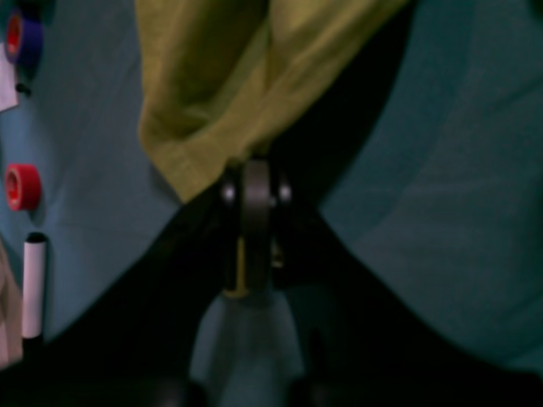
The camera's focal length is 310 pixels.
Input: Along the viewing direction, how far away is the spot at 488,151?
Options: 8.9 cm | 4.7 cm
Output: 8.9 cm
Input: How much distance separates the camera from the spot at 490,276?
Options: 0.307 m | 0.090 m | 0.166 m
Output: 0.090 m
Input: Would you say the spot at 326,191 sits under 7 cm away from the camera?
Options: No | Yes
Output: No
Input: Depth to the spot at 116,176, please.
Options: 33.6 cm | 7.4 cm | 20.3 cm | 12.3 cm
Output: 20.3 cm
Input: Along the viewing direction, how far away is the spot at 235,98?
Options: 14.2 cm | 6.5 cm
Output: 14.2 cm
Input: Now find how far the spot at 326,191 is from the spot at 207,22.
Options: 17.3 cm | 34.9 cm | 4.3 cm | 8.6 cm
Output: 8.6 cm
